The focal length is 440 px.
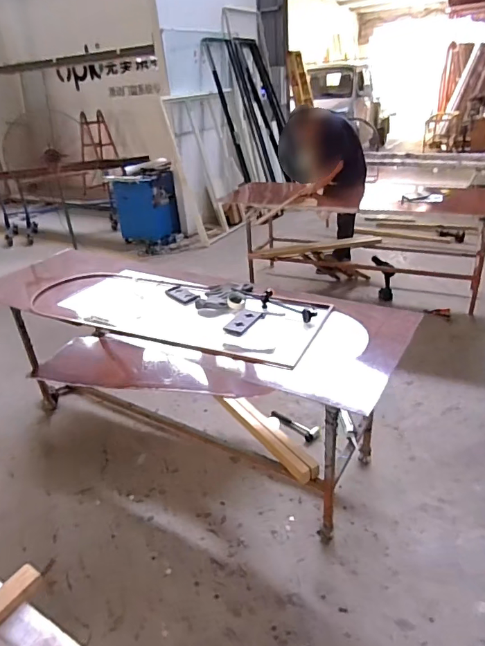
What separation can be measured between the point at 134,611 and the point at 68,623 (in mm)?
249

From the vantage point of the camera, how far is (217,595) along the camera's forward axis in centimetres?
161.7

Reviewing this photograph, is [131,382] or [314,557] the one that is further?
[131,382]

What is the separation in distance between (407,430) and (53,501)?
1.806 m

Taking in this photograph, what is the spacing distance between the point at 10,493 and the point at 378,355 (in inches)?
71.86

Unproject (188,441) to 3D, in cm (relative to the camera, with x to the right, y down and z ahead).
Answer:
(-28.8, 63.6, 234.4)

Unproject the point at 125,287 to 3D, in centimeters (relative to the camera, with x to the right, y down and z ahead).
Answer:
(-59.6, -18.1, 222.3)

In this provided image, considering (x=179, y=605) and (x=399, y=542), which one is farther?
(x=399, y=542)

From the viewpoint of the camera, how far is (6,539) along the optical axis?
6.183 ft

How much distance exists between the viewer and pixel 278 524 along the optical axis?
1.847 m

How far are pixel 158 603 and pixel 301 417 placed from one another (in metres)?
1.192

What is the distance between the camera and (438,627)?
146.3cm

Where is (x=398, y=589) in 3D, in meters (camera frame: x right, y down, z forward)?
(0.571, 0.976, 1.600)

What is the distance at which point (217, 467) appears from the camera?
216.9 cm

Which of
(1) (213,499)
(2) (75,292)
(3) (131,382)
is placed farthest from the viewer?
(3) (131,382)

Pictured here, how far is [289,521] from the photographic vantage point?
1859 mm

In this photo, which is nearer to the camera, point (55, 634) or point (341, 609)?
point (55, 634)

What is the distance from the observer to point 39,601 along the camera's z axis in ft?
5.465

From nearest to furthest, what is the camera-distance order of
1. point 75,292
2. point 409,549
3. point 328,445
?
1. point 328,445
2. point 409,549
3. point 75,292

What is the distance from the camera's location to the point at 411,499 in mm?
1947

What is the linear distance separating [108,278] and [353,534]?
1681mm

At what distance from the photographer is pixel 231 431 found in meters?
2.487

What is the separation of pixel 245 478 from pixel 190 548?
1.406 feet
